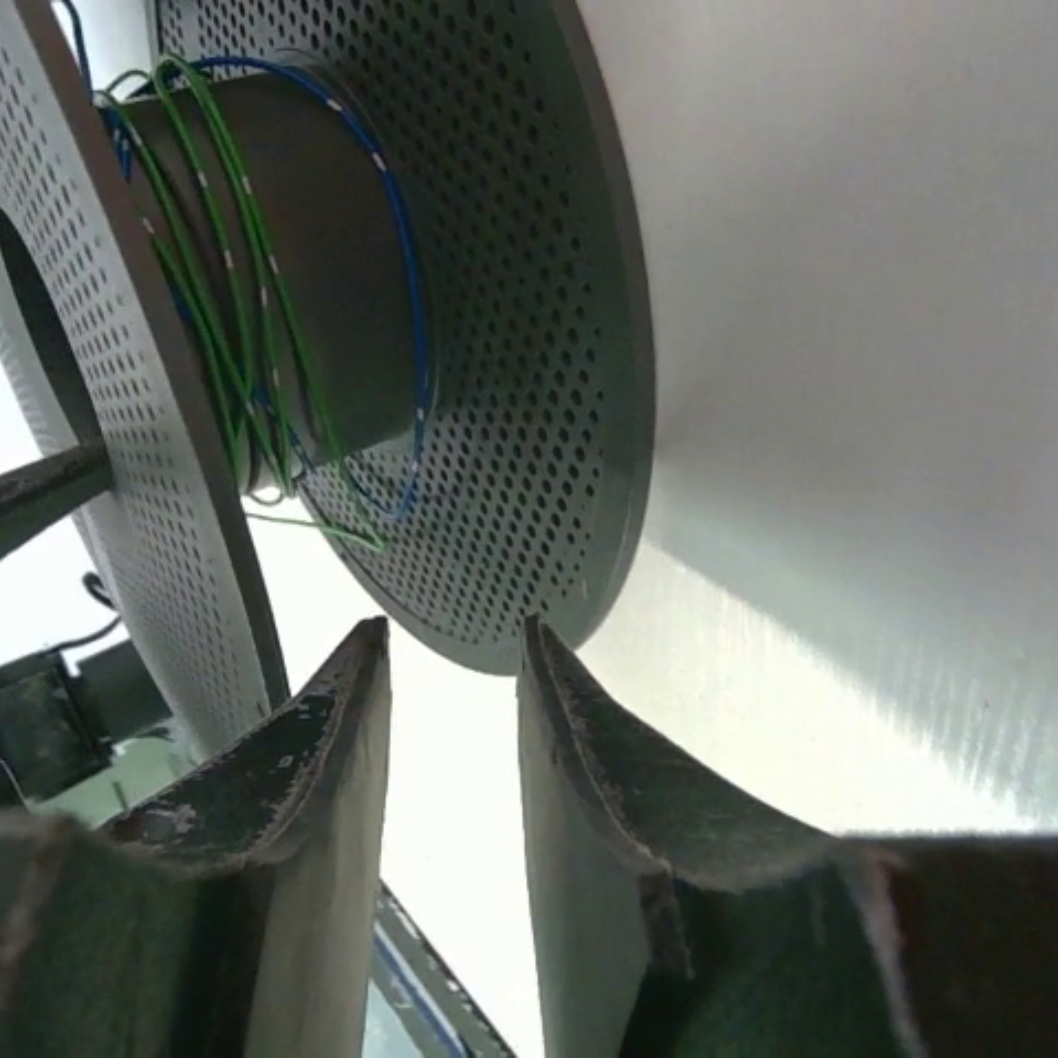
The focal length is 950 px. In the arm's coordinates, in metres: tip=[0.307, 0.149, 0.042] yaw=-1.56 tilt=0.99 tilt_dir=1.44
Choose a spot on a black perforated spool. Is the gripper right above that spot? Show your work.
Black perforated spool: pixel (466, 76)
Where the gripper would land: (610, 557)
Error right in the image ≈ -0.047 m
Error up in the image ≈ 0.065 m
Image right, in the arm's axes = (cos(yaw), sin(yaw)) = (cos(-1.56), sin(-1.56)) = (0.011, -1.000)
Image up, in the arm's axes = (-sin(yaw), cos(yaw)) = (1.000, 0.011)
Move = error right × image right + error up × image up = -0.047 × (0.011, -1.000) + 0.065 × (1.000, 0.011) = (0.064, 0.048) m
Goal = tip + move = (0.307, 0.149) + (0.064, 0.048) = (0.371, 0.197) m
Length of the move = √(0.064² + 0.048²) = 0.080 m
Lined up (within 0.02 m)? 0.080 ≥ 0.02, so no
